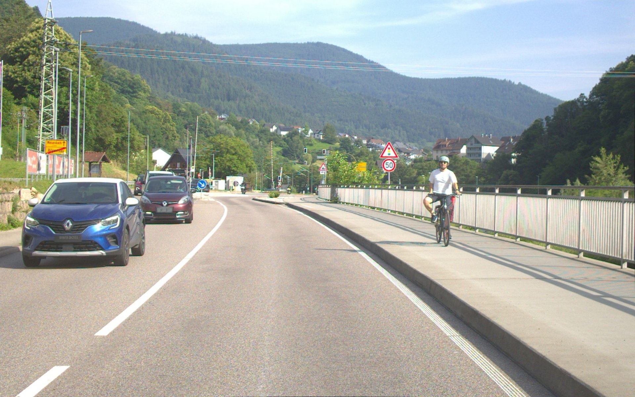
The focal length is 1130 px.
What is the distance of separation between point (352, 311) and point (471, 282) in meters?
2.19

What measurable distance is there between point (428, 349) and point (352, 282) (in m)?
6.80

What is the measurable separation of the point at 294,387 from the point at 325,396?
499 millimetres

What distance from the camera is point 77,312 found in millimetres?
12960

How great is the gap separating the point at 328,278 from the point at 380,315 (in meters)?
4.99

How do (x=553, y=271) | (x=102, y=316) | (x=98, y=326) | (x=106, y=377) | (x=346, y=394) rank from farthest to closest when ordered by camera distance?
(x=553, y=271) > (x=102, y=316) > (x=98, y=326) > (x=106, y=377) > (x=346, y=394)

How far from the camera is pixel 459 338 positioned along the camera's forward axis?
35.9 feet

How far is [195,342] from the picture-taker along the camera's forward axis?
10.5 m

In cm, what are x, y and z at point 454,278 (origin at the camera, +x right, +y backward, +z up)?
(188, -1539, -113)

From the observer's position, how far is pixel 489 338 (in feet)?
35.7

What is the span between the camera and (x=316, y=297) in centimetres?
1472

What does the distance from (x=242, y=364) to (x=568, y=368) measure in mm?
2653

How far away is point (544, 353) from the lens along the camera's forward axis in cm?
882

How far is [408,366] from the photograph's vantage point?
9173 millimetres

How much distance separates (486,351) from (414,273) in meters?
7.72

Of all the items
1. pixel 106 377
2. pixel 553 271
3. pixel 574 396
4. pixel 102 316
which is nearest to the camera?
pixel 574 396

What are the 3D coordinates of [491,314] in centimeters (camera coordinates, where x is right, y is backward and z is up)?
(175, -1124, -118)

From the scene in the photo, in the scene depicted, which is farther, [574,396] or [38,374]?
[38,374]

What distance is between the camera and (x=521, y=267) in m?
17.2

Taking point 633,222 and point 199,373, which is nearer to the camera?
point 199,373

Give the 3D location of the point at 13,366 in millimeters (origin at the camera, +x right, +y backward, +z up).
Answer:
(-2484, -9315, -1406)

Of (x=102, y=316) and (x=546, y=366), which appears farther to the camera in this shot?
(x=102, y=316)

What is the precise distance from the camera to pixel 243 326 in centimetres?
1181
